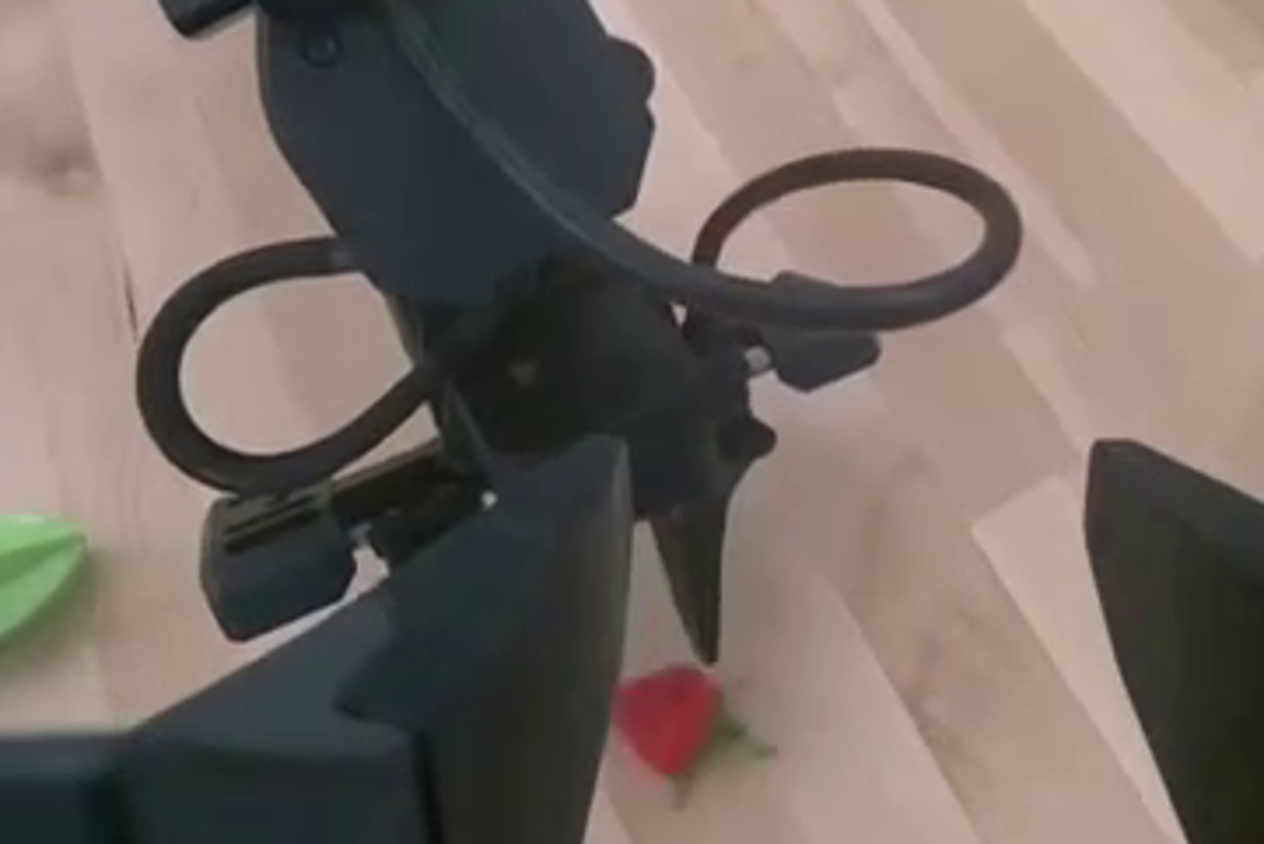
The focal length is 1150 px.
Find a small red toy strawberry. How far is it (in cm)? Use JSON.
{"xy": [681, 726], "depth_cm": 35.2}
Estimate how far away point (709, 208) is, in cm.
45.2
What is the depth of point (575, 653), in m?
0.085
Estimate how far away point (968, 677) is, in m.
0.360
